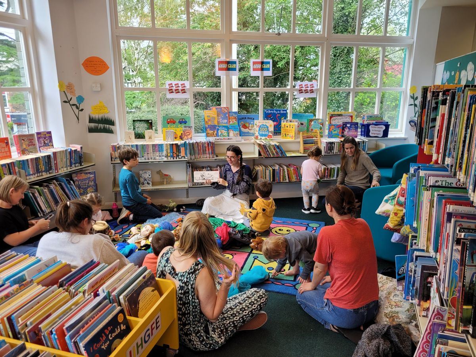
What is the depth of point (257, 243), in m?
3.70
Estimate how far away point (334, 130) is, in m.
5.54
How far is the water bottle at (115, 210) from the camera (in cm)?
476.2
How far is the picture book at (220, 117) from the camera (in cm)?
523.8
